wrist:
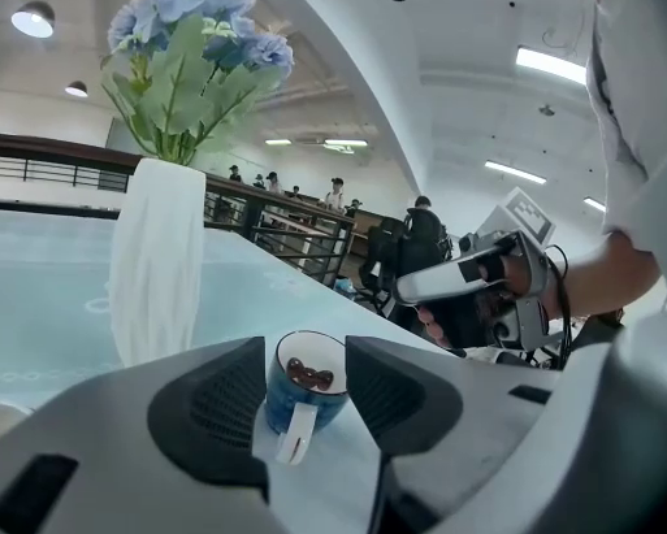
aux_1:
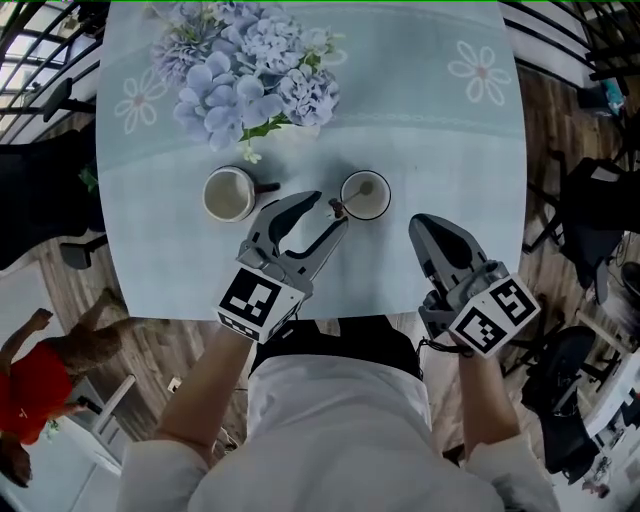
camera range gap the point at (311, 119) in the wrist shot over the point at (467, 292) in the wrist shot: 3892 millimeters
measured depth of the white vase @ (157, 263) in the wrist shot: 98 millimeters
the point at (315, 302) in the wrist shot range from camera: 495 millimeters
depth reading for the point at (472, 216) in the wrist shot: 4181 millimeters
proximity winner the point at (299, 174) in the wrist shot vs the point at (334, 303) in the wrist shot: the point at (334, 303) in the wrist shot
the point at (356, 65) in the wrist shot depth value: 1069 millimeters
